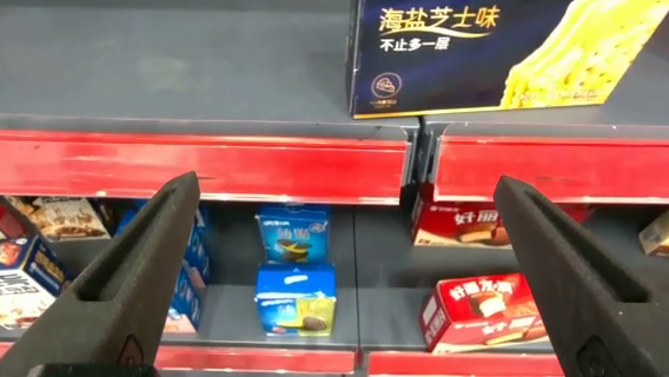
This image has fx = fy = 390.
- camera to the point at [467, 71] distance pls
I need it in inches. No need to be exact. Answer in JSON.
- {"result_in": 9}
- Work out whether the point at [213, 317] or the point at [333, 116] is the more distant one. Answer in JSON.
- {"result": "point at [213, 317]"}
- If you measured straight from the point at [35, 119] to the point at [467, 71] with a ruler, what would you get (inches)? No need to be exact. Answer in JSON.
- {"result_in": 10}
- Seen from the camera, which is farther off, the point at [118, 319] or the point at [239, 220]? Answer in JSON.
- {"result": "point at [239, 220]"}
- Is the point at [442, 51] more than 13 inches from where the picture was taken? Answer in JSON.
- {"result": false}
